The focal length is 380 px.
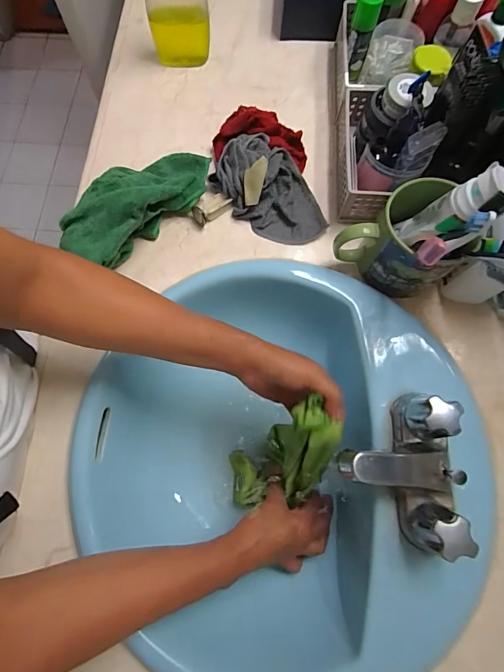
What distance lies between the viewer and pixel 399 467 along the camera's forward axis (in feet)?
1.199

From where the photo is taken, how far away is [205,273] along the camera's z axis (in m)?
0.489

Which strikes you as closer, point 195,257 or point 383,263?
point 383,263

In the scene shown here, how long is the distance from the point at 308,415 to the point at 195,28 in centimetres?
56.9

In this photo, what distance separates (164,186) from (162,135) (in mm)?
164

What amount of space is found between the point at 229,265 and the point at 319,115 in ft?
0.968

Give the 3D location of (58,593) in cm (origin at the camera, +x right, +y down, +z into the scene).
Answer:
(-15.9, 20.7, 31.9)

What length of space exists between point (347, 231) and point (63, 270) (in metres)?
0.304

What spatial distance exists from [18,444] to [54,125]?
1731 mm

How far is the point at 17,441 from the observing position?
36.4cm

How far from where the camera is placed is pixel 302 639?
16.78 inches

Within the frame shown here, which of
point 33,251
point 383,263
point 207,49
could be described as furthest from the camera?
point 207,49

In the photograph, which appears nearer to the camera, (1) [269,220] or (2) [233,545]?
(2) [233,545]

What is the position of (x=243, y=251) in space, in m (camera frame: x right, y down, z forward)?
(-0.012, -0.117, 0.511)

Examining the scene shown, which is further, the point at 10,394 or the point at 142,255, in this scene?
the point at 142,255

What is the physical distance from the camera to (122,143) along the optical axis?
1.827 feet

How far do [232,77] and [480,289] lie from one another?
0.490m

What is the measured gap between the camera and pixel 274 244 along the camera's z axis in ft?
1.684

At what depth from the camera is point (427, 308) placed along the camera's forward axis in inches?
19.59

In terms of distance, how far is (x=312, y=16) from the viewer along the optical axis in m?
0.573

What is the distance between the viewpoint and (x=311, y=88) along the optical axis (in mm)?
586

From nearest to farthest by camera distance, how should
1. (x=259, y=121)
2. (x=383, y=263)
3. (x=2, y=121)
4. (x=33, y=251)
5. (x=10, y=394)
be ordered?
(x=33, y=251) → (x=10, y=394) → (x=383, y=263) → (x=259, y=121) → (x=2, y=121)

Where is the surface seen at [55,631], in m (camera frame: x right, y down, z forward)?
(-0.152, 0.225, 0.303)
